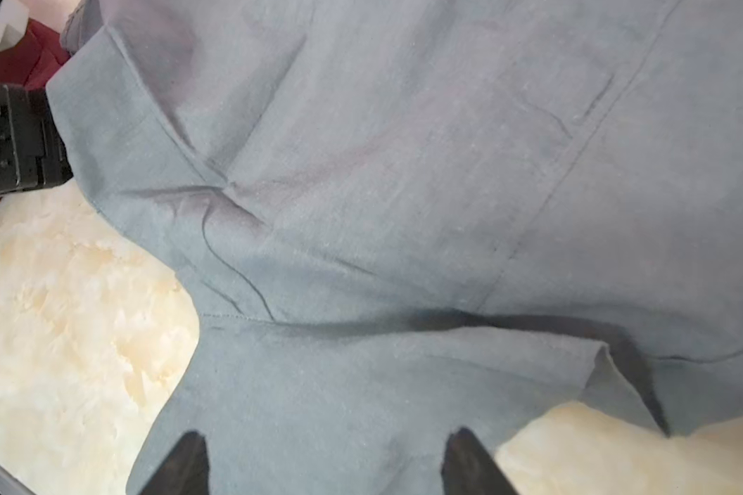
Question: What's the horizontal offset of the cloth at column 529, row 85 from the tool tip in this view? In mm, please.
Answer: That's 114 mm to the right.

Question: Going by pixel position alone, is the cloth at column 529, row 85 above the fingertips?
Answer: Yes.

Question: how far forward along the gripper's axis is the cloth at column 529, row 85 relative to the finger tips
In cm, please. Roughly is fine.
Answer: 18 cm more.

